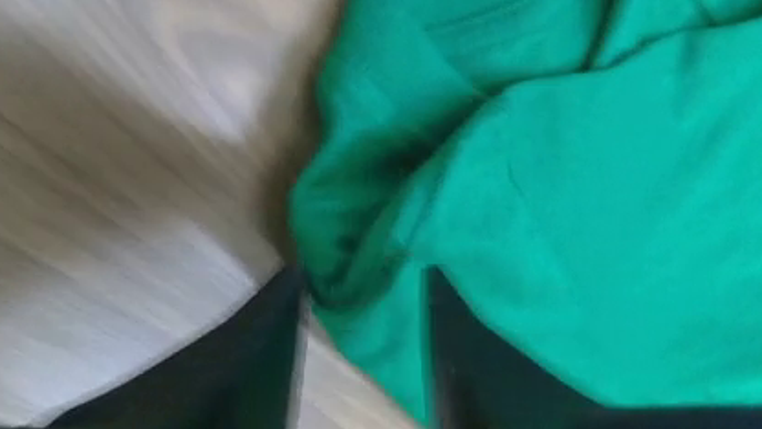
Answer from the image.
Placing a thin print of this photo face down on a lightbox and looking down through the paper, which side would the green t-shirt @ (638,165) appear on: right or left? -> Left.
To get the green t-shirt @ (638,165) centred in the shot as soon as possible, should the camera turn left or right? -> Right.
